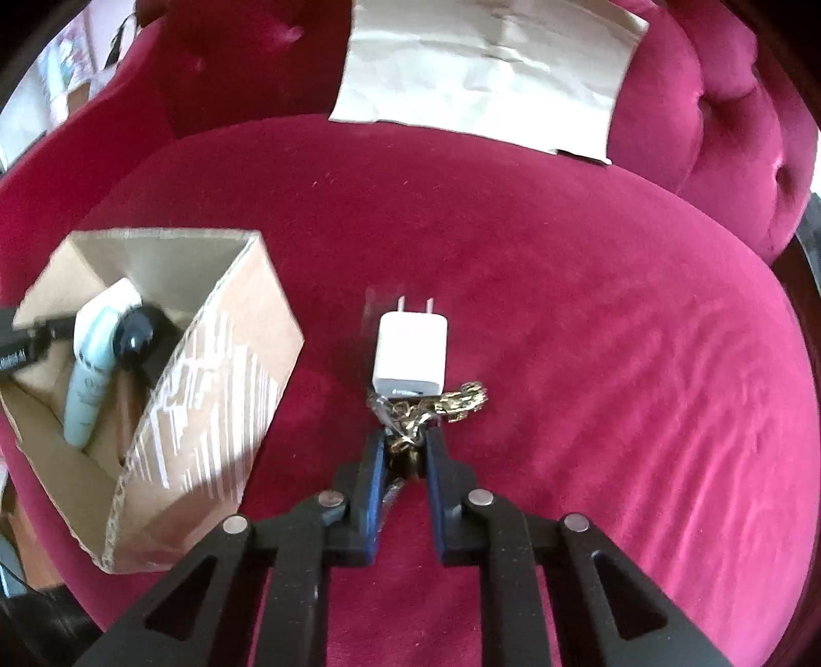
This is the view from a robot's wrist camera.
The straight-line distance between the seat cushion near 637,350 and the small charger near 411,341 is 5.1 inches.
A grasp on the small charger requires a jaw opening of about 1.0 inches.
